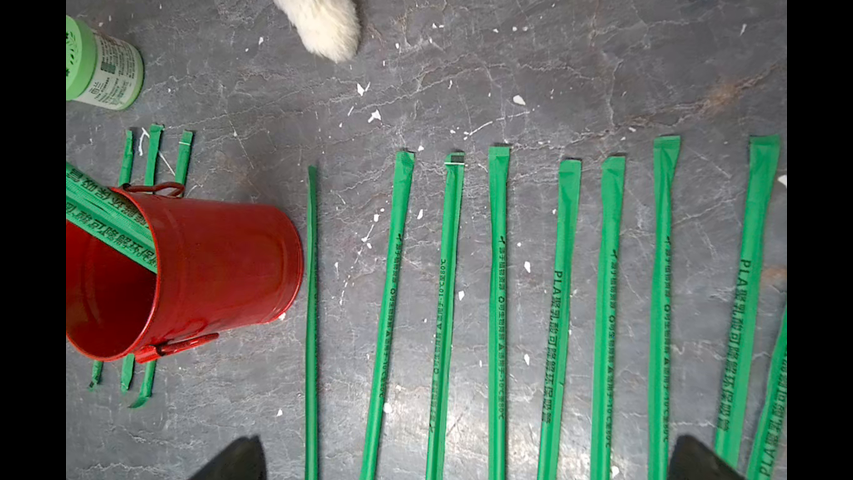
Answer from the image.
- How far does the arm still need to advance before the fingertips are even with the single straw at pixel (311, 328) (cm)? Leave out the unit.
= 19.1
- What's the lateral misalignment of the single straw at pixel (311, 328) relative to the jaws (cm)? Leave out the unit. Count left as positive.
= 12.7
